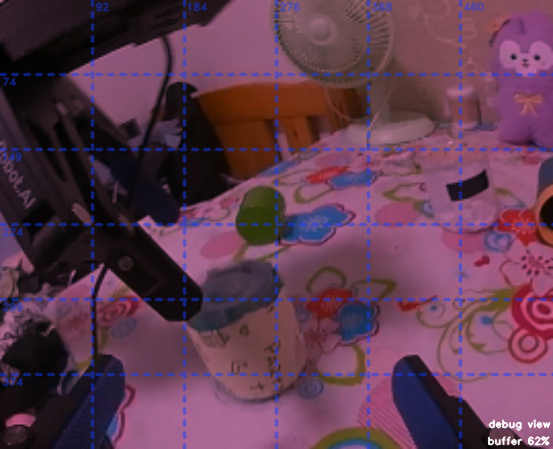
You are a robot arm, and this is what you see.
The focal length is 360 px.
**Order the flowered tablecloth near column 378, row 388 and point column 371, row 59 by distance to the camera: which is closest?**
the flowered tablecloth near column 378, row 388

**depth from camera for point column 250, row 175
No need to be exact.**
118 cm

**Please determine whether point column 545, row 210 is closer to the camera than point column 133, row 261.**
no

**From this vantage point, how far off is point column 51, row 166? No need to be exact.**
9 cm

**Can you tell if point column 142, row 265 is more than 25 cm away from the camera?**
no

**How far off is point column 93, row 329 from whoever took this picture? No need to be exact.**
32 cm

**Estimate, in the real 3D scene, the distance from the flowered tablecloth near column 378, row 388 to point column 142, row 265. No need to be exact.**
16 cm

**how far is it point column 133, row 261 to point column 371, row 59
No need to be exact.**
53 cm

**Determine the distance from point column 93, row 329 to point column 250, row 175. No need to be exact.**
90 cm

